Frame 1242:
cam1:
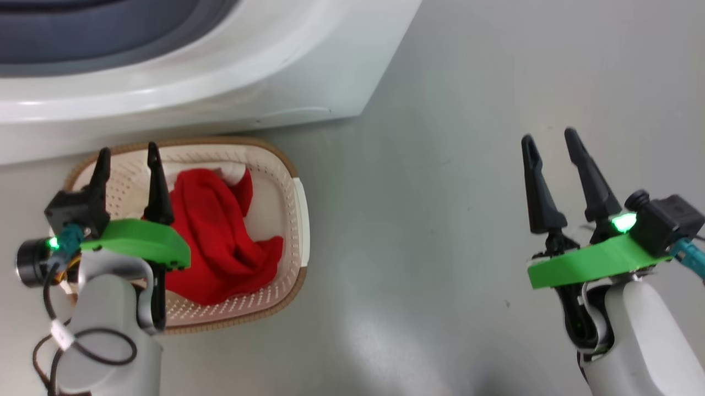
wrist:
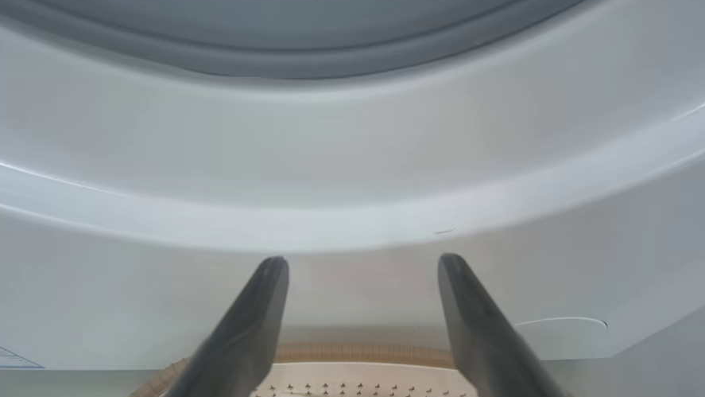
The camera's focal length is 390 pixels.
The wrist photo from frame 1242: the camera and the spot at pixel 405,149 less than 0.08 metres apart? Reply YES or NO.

NO

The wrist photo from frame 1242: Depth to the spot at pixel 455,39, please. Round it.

about 0.12 metres

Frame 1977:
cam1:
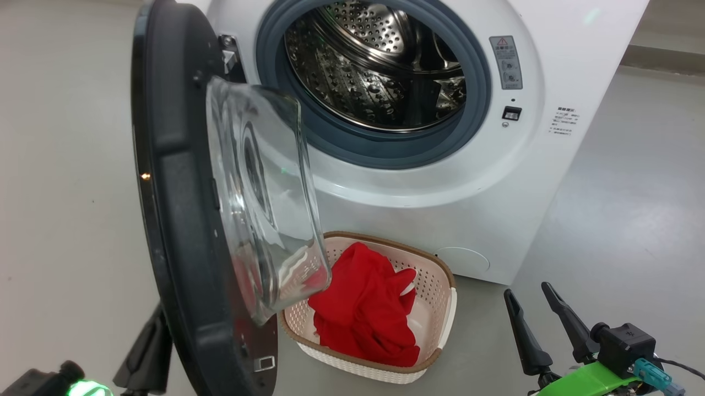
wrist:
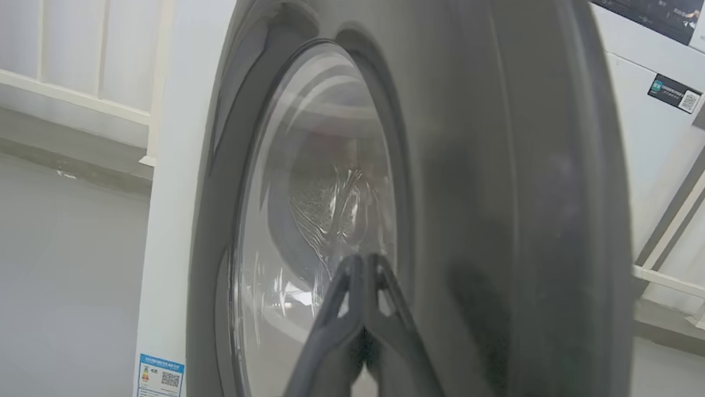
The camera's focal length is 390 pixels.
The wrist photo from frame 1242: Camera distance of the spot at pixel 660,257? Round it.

about 0.21 metres

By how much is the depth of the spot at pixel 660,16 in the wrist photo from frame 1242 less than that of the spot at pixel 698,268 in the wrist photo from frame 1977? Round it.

1.34 metres

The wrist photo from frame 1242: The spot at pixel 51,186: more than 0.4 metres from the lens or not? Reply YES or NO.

NO

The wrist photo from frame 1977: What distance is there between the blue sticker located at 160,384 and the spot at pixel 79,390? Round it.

about 0.16 metres

